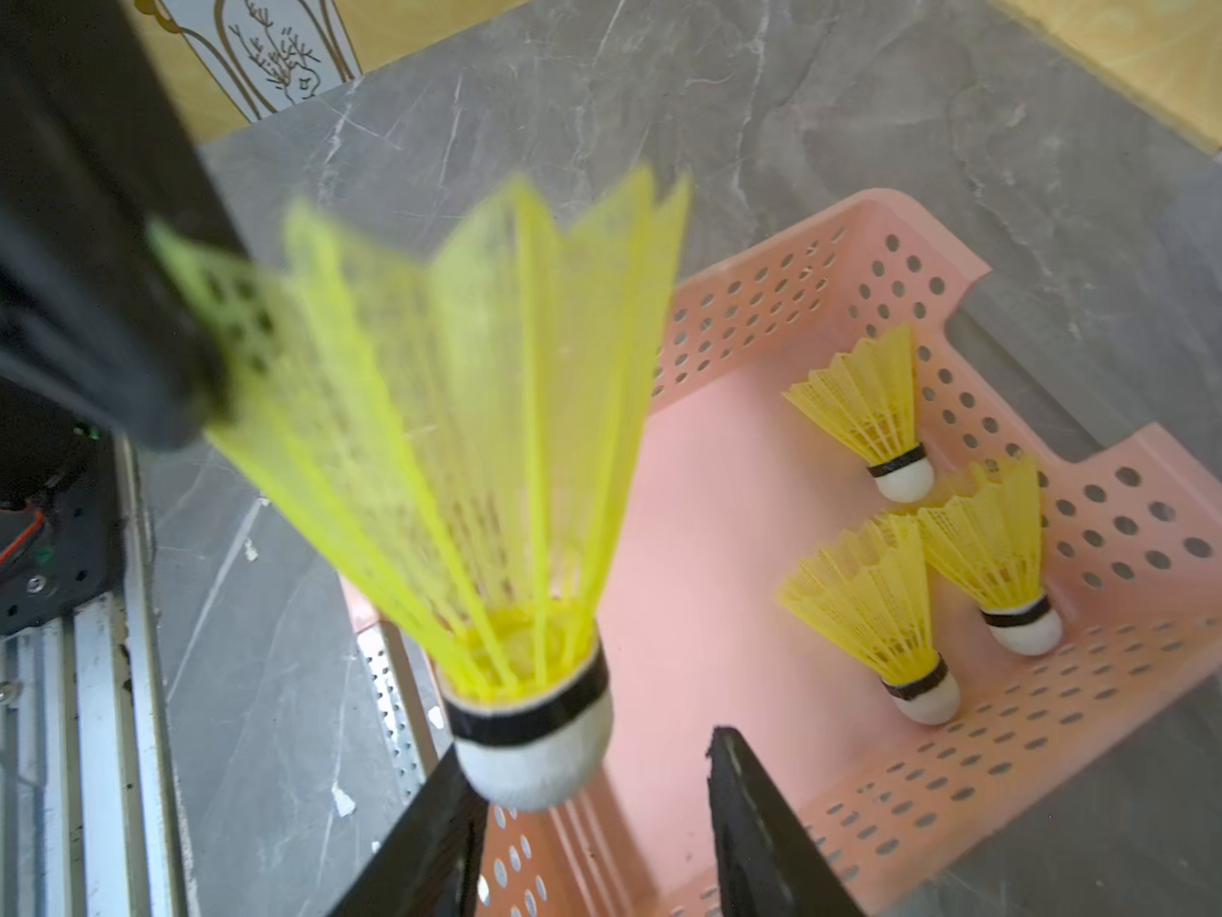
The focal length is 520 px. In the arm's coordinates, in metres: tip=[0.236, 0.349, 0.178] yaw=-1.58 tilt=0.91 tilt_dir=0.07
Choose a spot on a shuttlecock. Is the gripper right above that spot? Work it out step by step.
Shuttlecock: pixel (854, 396)
Where the gripper would land: (591, 757)
Offset right in the picture ≈ 0.118 m
Offset up in the picture ≈ 0.143 m
Picture right, in the arm's axes = (cos(yaw), sin(yaw)) = (cos(-1.58), sin(-1.58)) = (-0.009, -1.000)
Picture up, in the arm's axes = (-sin(yaw), cos(yaw)) = (1.000, -0.009)
Move = offset right × picture right + offset up × picture up = 0.118 × (-0.009, -1.000) + 0.143 × (1.000, -0.009) = (0.142, -0.119) m
New position = tip + move = (0.236, 0.349) + (0.142, -0.119) = (0.378, 0.230) m
Distance to move = √(0.142² + (-0.119)²) = 0.185 m
Lined up (within 0.02 m)? 0.185 ≥ 0.02, so no
